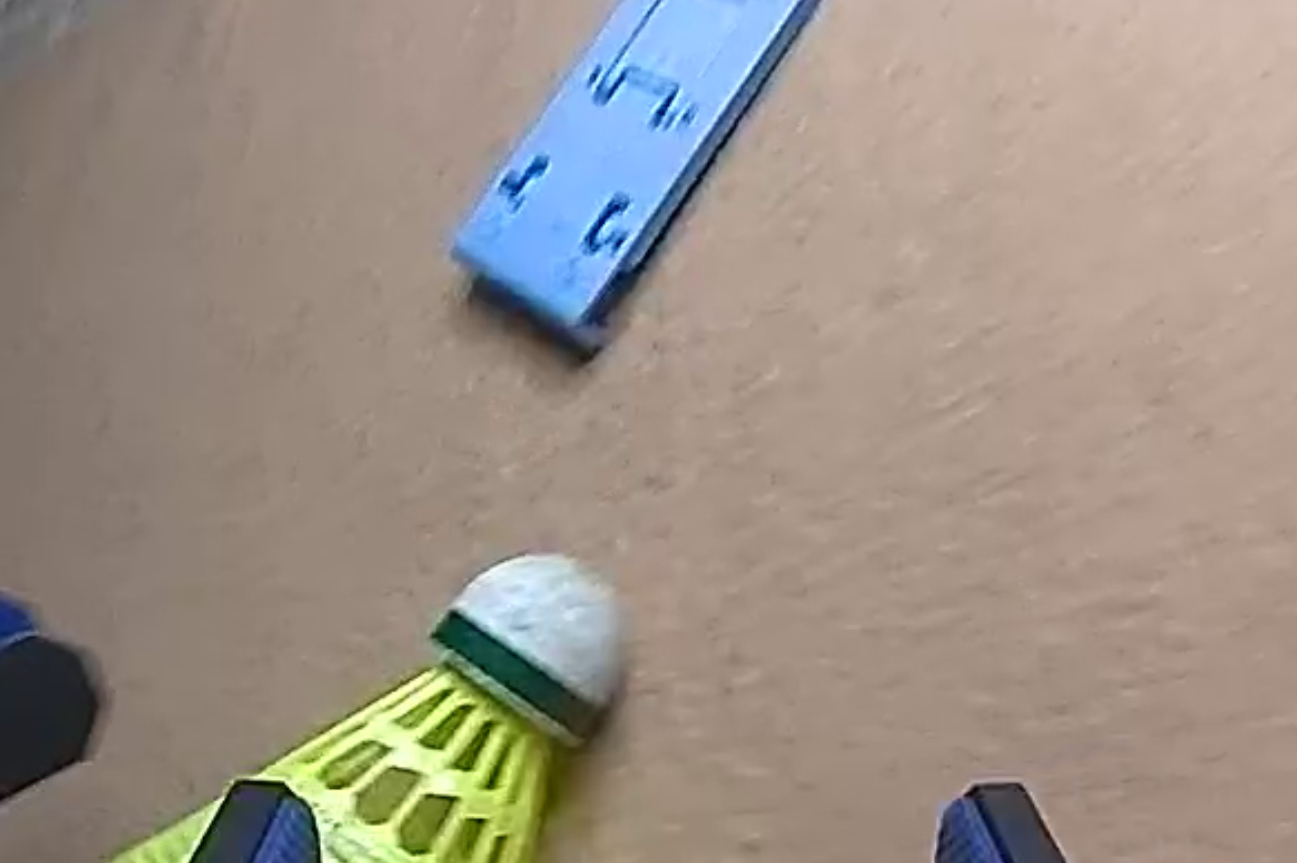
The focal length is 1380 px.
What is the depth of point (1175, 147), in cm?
17.8
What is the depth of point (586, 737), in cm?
20.8
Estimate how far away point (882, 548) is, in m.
0.19
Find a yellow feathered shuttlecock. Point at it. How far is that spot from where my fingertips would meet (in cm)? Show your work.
Where the fingertips would meet: at (631, 837), depth: about 12.9 cm
Yellow feathered shuttlecock: at (421, 786), depth: about 18.5 cm
Forward = object depth - fingertip depth = 18.5 - 12.9 = 5.6 cm
Right of the fingertips: about -2.9 cm
Down from the fingertips: about 0.9 cm
Total distance = sqrt(forward^2 + right^2 + down^2) = sqrt(5.6^2 + (-2.9)^2 + 0.9^2) = 6.4 cm
